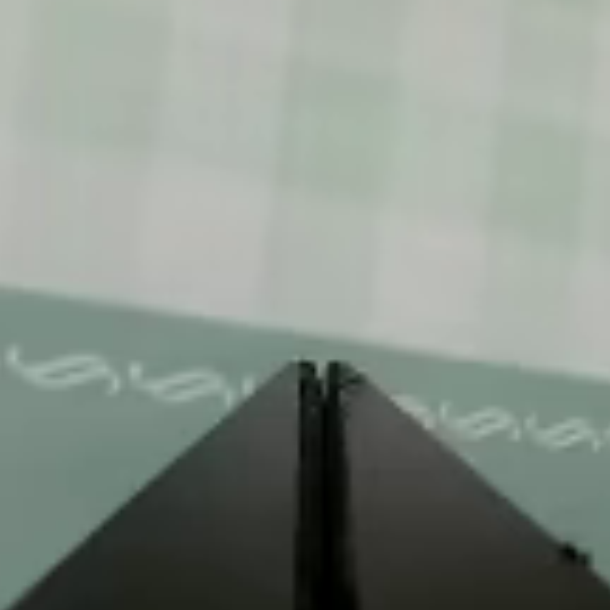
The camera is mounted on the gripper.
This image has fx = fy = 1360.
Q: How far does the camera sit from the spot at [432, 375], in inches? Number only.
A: 16.3
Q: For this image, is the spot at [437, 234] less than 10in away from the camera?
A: no
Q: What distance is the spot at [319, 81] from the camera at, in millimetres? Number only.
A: 397
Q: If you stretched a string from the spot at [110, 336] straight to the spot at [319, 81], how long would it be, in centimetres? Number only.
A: 9.9
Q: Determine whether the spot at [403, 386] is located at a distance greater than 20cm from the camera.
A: yes
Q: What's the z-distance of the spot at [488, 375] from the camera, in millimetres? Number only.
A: 425
